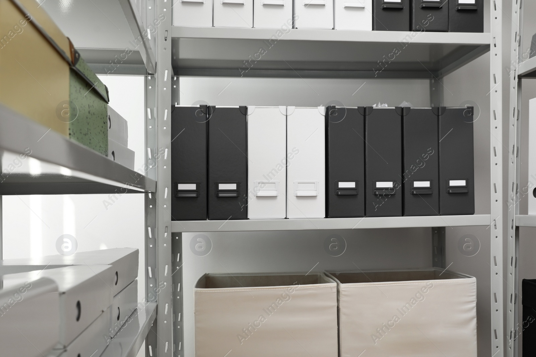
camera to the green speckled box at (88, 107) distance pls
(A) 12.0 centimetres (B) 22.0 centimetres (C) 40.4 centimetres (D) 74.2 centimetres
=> (D)
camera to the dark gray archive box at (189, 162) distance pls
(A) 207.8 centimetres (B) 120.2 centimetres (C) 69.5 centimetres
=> (B)
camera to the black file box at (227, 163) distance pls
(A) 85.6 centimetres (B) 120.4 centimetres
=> (B)
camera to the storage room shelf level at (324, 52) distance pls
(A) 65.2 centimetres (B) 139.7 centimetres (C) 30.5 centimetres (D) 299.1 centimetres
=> (B)
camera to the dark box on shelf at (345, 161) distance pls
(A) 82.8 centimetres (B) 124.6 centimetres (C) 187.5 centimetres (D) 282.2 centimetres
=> (B)
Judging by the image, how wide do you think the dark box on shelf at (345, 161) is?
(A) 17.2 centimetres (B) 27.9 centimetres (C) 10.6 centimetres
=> (C)
